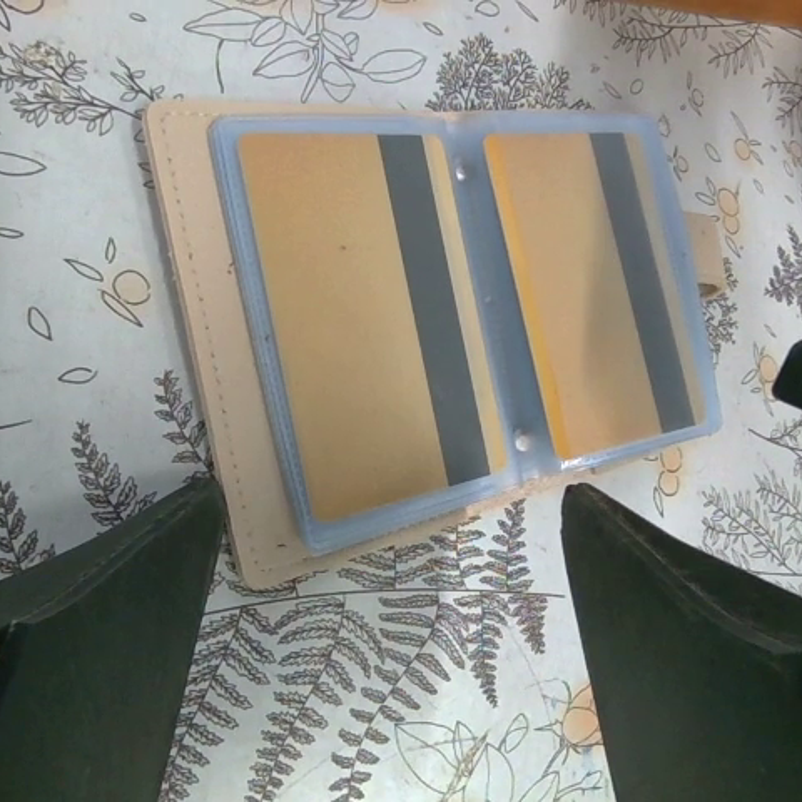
Need to know: does aligning with the card holder at [465, 274] require a leftward move of the jaws? True or false?

False

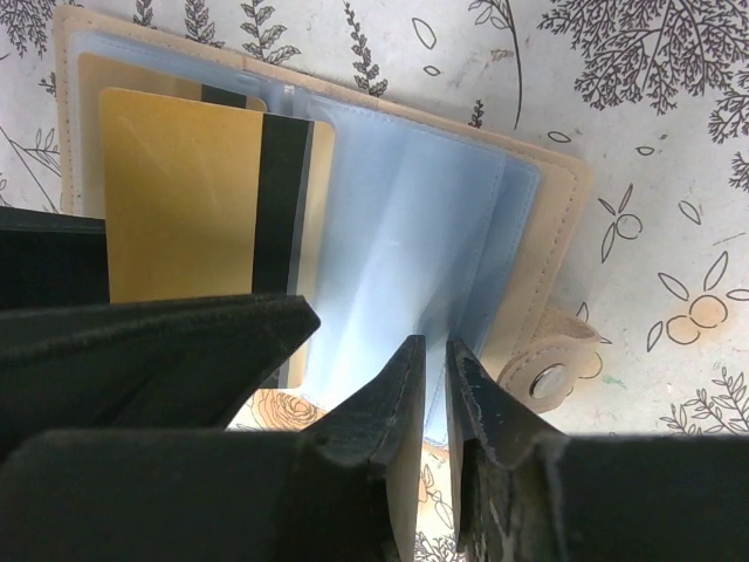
Need to know: does aligning with the card at [103, 73] require a leftward move of the jaws? True or false?

True

